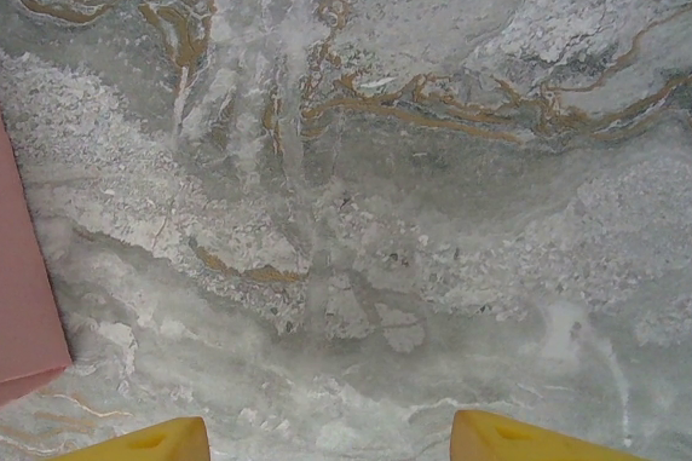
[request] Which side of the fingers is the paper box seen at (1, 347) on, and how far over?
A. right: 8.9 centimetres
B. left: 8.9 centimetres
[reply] B. left: 8.9 centimetres
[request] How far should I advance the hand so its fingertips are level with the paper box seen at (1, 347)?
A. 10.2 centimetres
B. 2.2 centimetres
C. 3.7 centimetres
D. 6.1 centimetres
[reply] C. 3.7 centimetres
